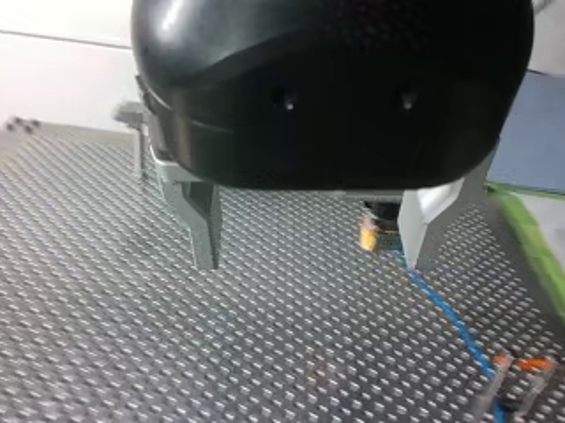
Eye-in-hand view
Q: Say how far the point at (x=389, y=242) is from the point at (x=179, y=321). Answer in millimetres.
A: 224
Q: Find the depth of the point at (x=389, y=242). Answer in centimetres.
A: 53.1
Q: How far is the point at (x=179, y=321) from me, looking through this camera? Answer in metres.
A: 0.532
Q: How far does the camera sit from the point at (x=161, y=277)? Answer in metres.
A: 0.591
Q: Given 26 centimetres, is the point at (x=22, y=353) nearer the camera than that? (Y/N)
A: N
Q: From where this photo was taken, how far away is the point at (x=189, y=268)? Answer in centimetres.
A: 61.1
